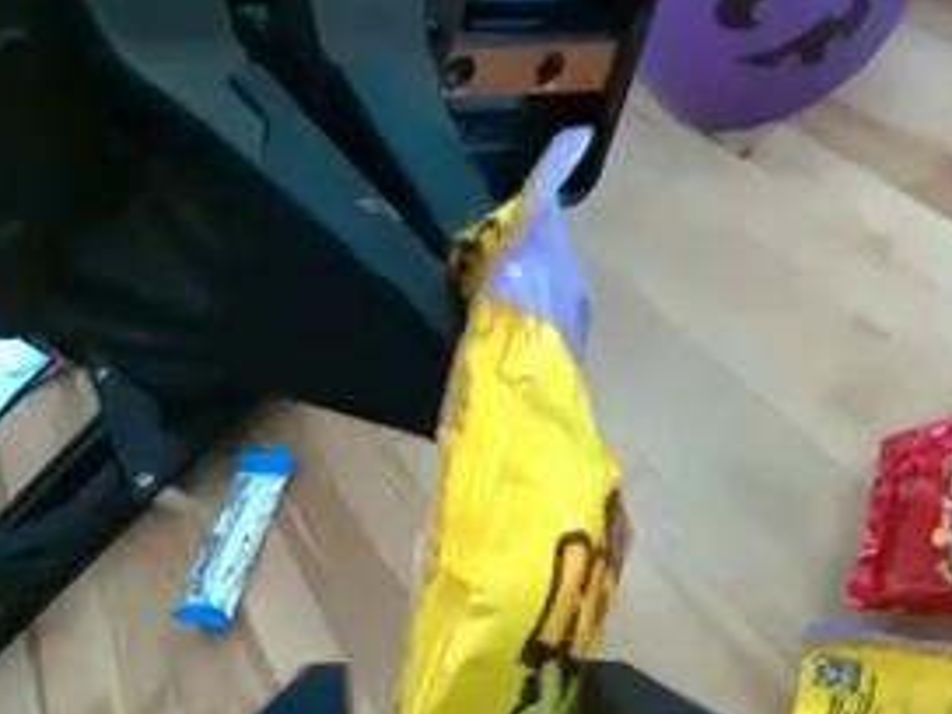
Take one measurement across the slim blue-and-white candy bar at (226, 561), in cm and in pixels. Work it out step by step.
Actual span ≈ 9.4 cm
Edges: (197, 629), (276, 449)
Span in pixels = sqrt((276 - 197)^2 + (629 - 449)^2) = 197 px
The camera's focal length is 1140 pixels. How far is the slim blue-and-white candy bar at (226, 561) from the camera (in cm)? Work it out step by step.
Depth = focal length * actual span / span in pixels = 1140 * 9.4 / 197 = 54.4 cm
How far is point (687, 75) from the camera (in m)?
0.448
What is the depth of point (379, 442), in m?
0.521
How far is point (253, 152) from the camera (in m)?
0.125
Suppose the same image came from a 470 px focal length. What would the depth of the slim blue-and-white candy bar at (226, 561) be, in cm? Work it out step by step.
Depth = focal length * actual span / span in pixels = 470 * 9.4 / 197 = 22.4 cm
